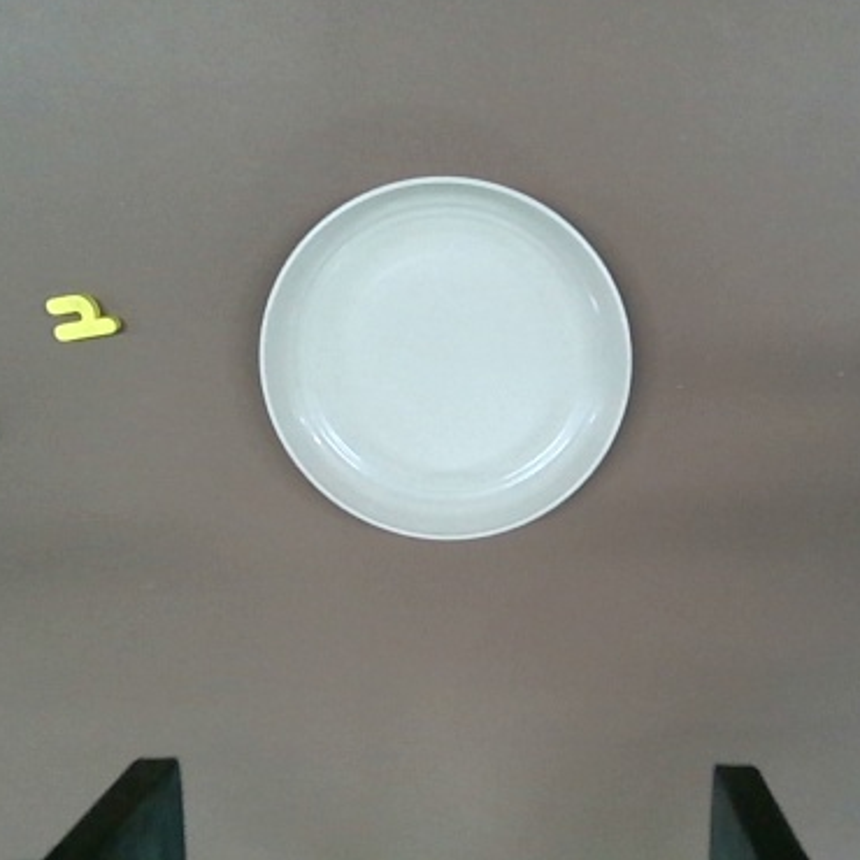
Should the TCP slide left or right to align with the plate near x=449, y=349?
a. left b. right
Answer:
a
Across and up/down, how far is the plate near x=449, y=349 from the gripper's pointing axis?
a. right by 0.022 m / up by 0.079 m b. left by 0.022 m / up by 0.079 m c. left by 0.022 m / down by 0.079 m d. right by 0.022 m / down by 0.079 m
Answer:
b
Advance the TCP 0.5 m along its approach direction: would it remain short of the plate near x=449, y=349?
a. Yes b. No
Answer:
b
